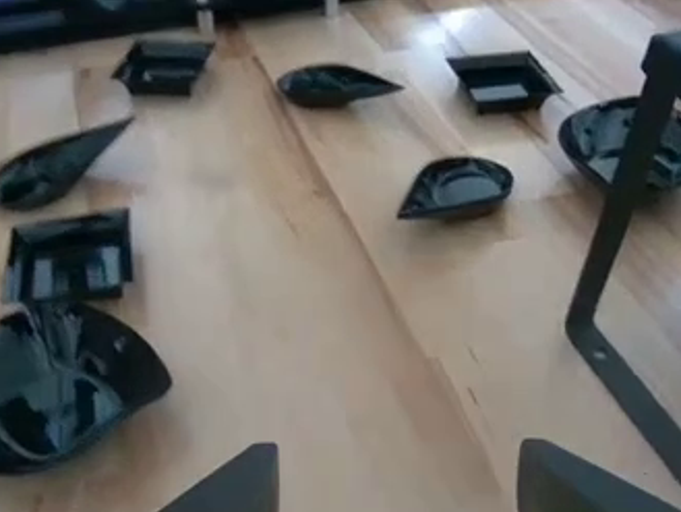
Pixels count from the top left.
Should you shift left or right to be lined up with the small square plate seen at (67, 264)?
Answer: It's left for the small square plate seen at (67, 264).
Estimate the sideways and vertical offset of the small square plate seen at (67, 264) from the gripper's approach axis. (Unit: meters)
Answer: The sideways and vertical offset from the gripper's axis to the small square plate seen at (67, 264) is 0.151 m to the left and 0.022 m down.
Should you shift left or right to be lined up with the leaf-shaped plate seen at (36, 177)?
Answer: It's left for the leaf-shaped plate seen at (36, 177).
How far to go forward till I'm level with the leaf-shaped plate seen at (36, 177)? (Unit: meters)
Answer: Around 0.305 m to go.
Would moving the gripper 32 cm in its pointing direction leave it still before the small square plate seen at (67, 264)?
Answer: no
